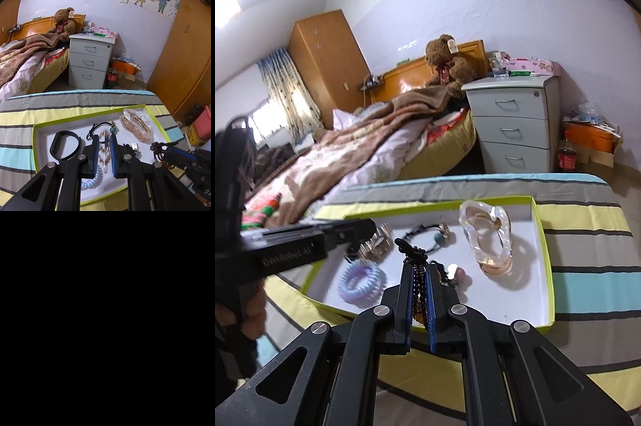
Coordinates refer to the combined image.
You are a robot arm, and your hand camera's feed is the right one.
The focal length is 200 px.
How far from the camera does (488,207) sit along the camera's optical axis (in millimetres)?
216

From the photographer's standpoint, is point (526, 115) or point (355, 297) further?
point (526, 115)

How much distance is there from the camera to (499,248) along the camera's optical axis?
214mm

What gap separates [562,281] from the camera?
0.16 meters

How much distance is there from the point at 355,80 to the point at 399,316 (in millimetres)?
2416

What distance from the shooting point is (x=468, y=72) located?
912mm

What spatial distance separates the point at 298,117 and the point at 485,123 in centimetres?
247.3

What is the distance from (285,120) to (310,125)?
38.9 centimetres

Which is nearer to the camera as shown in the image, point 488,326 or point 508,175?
point 488,326

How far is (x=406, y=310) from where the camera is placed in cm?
7.5

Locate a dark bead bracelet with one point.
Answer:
[417, 259]

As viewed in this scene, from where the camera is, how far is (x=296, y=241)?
0.336 feet

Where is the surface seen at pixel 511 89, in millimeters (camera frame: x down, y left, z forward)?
(-519, -354, 682)

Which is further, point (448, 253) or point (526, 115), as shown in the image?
point (526, 115)

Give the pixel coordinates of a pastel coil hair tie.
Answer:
(362, 278)

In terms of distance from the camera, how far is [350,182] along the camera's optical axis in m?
0.63

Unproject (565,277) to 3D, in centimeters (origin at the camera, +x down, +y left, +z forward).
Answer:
(6.2, -13.9, 16.1)

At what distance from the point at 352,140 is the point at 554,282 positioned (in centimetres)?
132.2

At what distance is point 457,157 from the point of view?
955mm
